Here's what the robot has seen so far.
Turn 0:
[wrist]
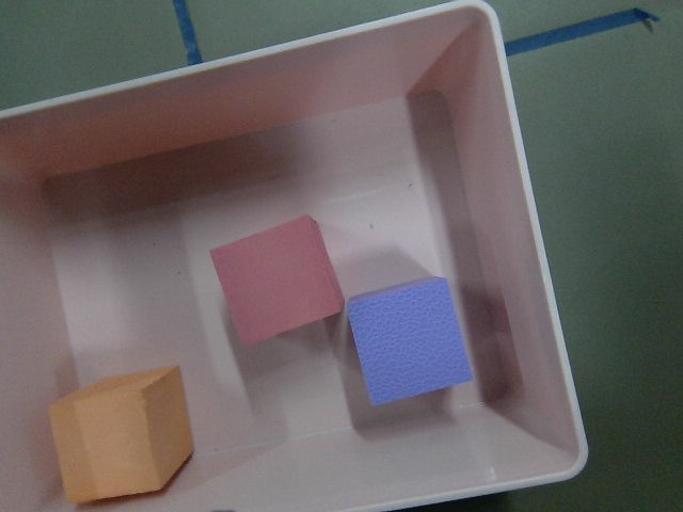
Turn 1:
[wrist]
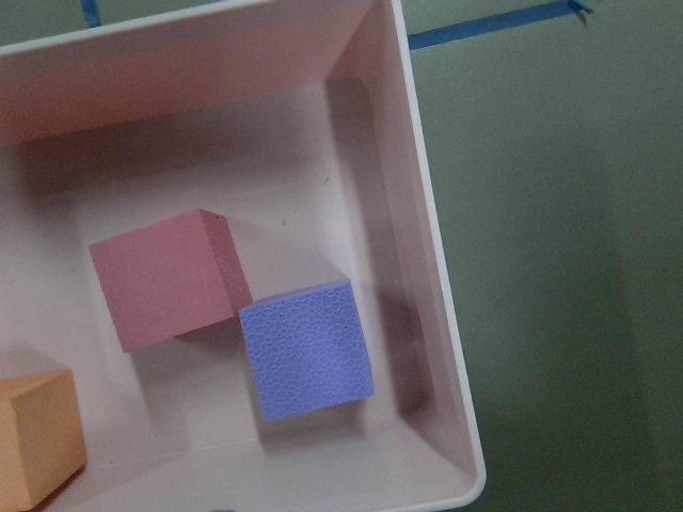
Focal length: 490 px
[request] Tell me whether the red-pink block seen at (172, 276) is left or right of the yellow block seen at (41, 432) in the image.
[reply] right
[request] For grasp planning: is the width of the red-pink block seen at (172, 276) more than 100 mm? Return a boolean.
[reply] false
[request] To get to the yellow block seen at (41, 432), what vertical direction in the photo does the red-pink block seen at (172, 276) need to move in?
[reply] down
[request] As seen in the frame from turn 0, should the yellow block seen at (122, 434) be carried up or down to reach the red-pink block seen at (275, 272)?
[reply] up
